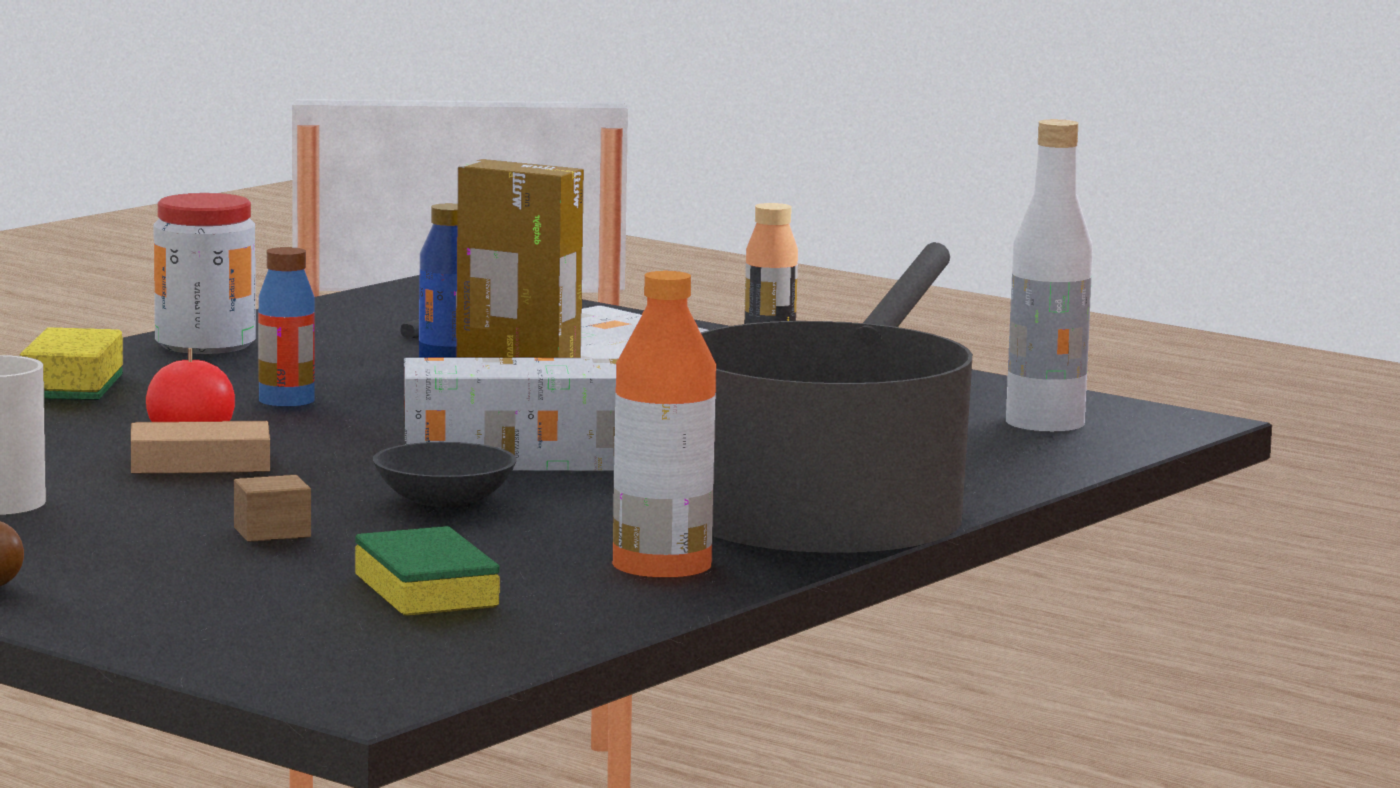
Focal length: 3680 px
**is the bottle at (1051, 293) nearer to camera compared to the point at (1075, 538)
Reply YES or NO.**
YES.

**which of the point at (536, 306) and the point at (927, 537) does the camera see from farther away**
point at (536, 306)

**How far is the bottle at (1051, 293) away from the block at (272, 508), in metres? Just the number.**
0.65

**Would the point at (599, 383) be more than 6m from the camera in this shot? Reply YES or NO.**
NO.

